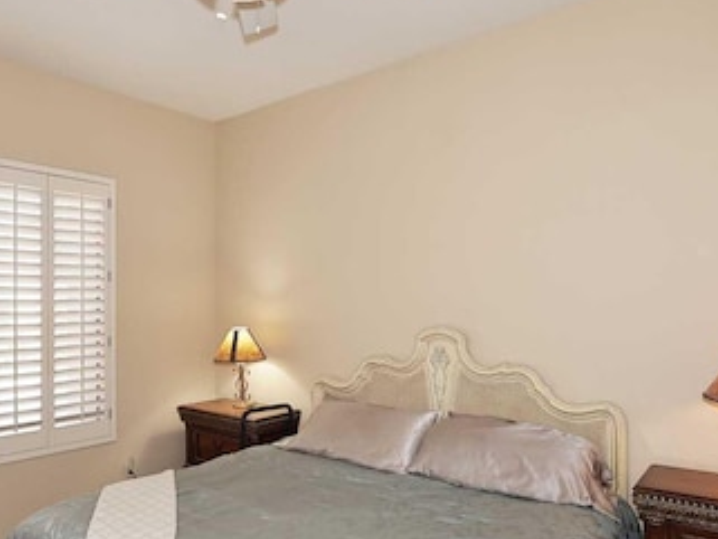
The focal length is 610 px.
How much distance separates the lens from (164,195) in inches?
165

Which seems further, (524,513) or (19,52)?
(19,52)

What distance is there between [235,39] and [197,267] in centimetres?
177

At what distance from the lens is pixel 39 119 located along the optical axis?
3499mm

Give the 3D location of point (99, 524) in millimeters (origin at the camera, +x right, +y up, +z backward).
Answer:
(-932, -913, -2063)

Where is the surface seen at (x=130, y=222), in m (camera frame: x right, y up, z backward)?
(-1.53, 0.31, -3.97)

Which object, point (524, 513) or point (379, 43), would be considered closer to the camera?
point (524, 513)

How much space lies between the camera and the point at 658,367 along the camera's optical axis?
9.23 feet

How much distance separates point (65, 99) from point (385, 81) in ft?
6.37

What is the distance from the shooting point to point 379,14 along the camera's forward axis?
305cm

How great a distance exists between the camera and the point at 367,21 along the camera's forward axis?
311 cm

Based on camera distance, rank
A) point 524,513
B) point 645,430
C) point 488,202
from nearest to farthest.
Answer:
point 524,513 < point 645,430 < point 488,202

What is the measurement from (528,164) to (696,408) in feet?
4.44

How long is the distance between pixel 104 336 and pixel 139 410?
0.58m

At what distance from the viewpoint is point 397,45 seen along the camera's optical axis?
3427 millimetres

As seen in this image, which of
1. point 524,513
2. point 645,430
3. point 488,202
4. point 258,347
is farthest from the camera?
point 258,347

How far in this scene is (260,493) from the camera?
2502mm

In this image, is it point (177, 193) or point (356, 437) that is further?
point (177, 193)

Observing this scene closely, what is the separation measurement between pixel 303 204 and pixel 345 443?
1689 mm

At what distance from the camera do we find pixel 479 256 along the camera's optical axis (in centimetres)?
333

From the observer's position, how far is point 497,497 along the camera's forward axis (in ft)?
8.33

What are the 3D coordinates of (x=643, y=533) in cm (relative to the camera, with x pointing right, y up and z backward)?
(113, -106, -251)

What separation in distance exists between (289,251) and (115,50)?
5.26ft
